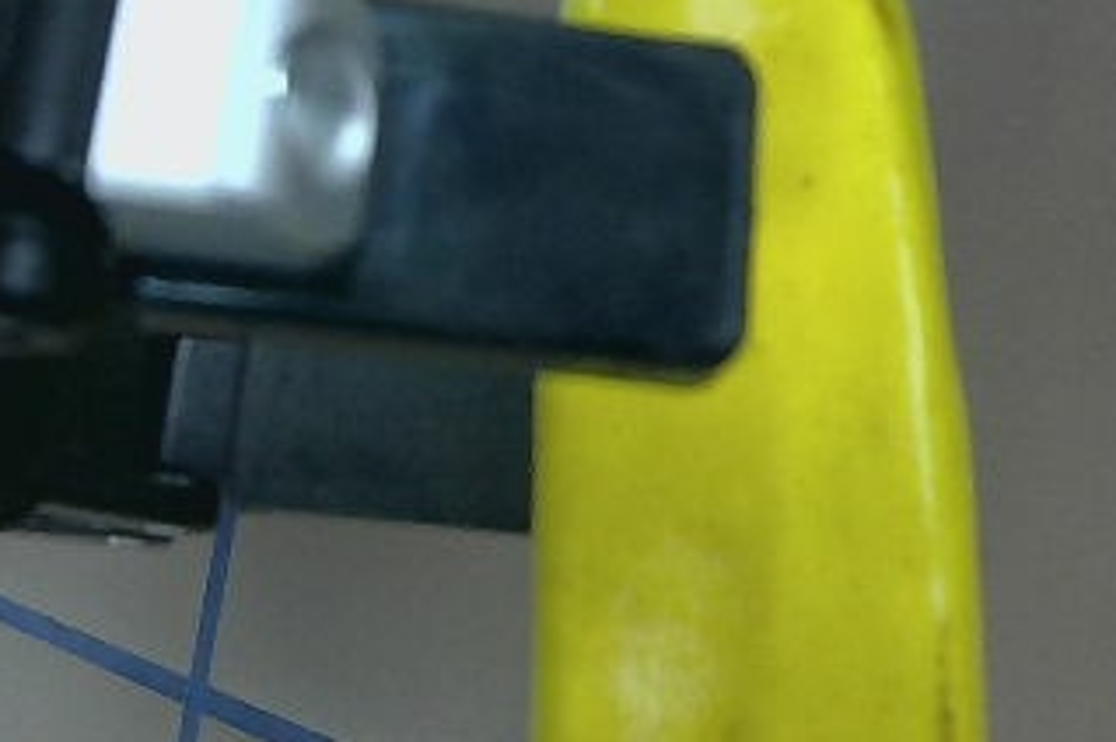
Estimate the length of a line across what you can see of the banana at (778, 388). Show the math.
True span: about 3.7 cm
Edge pixels: (540, 388), (960, 388)
Apparent span = 960 - 540 = 420 px
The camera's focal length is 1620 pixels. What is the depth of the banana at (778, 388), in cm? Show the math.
Distance = focal length * true span / apparent span = 1620 * 3.7 / 420 = 14.3 cm
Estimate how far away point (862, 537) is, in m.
0.131
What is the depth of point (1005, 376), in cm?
41.8
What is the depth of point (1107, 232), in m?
0.408
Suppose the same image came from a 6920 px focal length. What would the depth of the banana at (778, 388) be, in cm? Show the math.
Distance = focal length * true span / apparent span = 6920 * 3.7 / 420 = 61.0 cm
